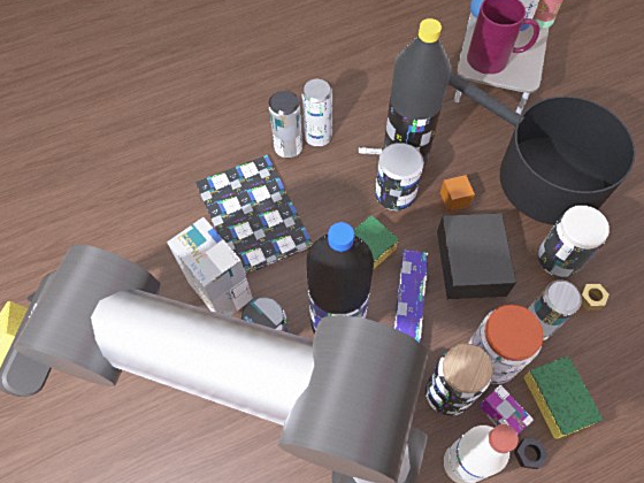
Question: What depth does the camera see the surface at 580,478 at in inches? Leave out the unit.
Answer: 34.3

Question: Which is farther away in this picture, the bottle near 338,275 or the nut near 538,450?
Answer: nut

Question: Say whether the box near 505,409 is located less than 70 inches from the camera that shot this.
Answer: Yes

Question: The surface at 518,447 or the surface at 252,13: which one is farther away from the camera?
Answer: surface at 252,13

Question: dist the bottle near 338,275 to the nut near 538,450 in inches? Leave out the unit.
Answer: 16.6

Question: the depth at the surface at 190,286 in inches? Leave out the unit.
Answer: 40.0

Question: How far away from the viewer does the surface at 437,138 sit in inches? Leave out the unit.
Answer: 45.3

